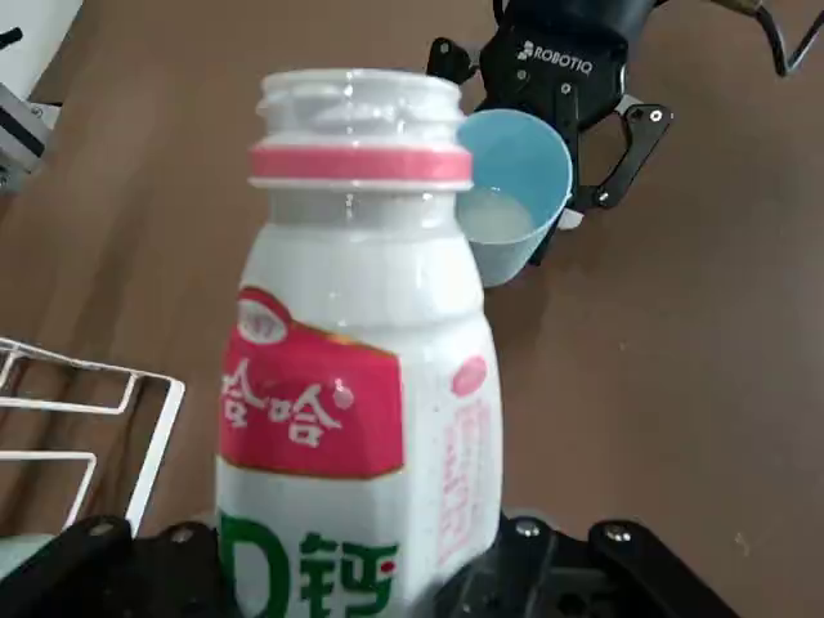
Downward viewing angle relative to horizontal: 70 degrees
